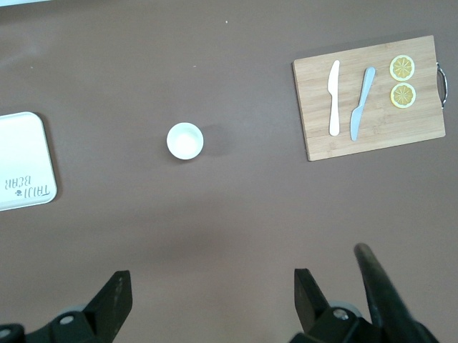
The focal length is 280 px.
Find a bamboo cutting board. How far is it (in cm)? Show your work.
Position in the image: (370, 96)
Opposite edges: (300, 111), (438, 86)
Apparent size = sqrt((438 - 300)**2 + (111 - 86)**2) = 140 px
Actual size ~ 32.7 cm
Distance from the camera = focal length * actual size / apparent size = 280 * 32.7 / 140 = 65.4 cm
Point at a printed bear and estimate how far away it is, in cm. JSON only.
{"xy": [18, 193], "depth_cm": 66.3}
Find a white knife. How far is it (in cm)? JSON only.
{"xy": [333, 98], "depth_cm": 63.6}
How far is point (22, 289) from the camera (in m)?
0.68
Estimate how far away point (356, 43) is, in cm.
64.0
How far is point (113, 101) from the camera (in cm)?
65.1
